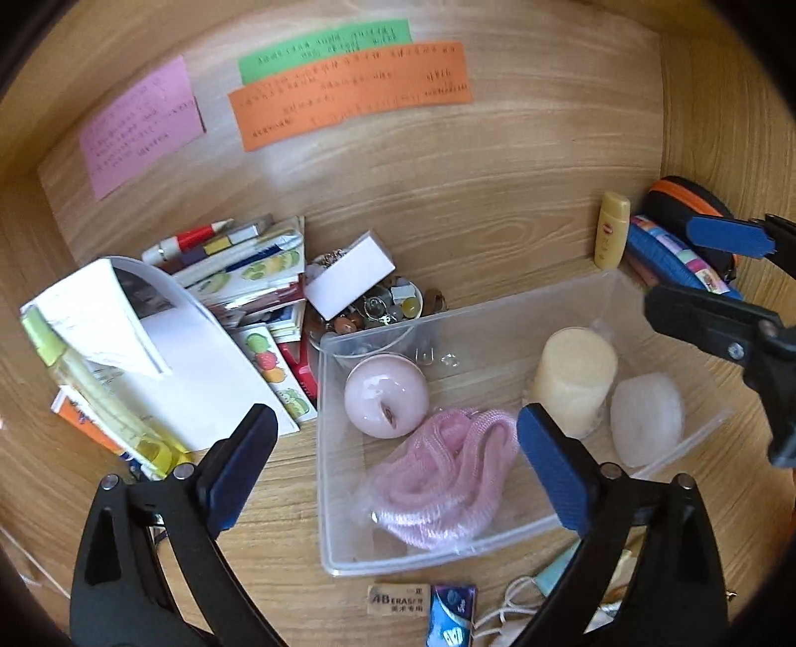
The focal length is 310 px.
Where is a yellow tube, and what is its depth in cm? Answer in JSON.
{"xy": [611, 231], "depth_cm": 29.7}
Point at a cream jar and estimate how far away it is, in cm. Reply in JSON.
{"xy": [575, 380], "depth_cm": 16.4}
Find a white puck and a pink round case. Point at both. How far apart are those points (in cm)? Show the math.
White puck: at (646, 418), depth ≈ 13.8 cm
Pink round case: at (387, 396), depth ≈ 20.0 cm
Offset in the image plane ≈ 16.4 cm
Depth offset = 20.0 − 13.8 = 6.2 cm
Distance = √(offset in the image plane² + depth offset²) = √(16.4² + 6.2²) = 17.5 cm
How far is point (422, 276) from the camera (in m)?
0.33
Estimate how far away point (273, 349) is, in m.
0.21
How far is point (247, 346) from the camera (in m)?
0.20
